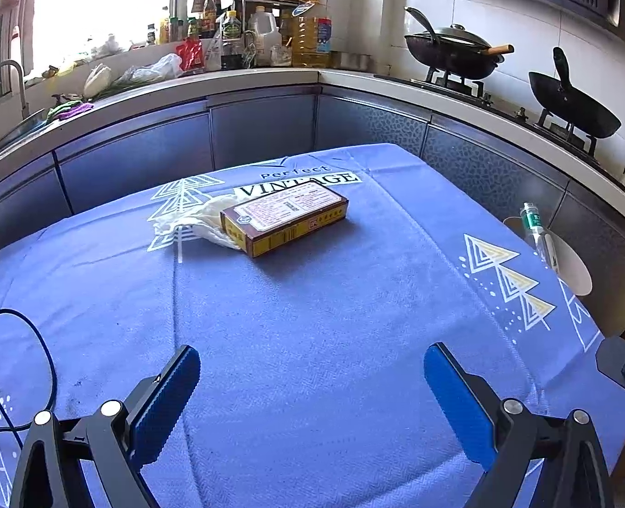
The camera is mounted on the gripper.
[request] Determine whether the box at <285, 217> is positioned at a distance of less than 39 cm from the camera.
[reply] Yes.
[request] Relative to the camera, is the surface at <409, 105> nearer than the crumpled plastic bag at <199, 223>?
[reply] No.
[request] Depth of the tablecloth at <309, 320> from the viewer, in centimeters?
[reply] About 20.7 cm.
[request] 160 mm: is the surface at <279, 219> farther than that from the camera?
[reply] Yes.
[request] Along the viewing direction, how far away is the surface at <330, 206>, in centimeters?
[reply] Around 28.1 cm.
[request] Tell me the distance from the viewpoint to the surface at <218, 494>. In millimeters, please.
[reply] 109 mm.
